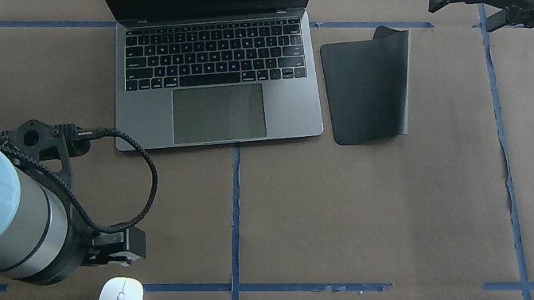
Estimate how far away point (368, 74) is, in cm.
86.3
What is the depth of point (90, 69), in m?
0.87
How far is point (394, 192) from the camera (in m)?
0.80
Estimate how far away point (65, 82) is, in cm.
86.0
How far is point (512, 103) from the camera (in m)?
0.85
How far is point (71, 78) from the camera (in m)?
0.86
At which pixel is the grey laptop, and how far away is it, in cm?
(234, 26), 88.9 cm
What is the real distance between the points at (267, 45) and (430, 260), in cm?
39.1
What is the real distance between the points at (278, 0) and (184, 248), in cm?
41.0
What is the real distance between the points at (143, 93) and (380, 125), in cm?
36.1
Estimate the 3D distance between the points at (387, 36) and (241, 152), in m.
0.30
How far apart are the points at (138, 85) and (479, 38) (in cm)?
54.6
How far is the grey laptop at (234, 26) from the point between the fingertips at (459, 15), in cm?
33.7
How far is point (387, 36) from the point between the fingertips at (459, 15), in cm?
14.7
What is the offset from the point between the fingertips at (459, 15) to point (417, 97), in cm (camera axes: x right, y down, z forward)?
-2.8, 11.3, 9.8
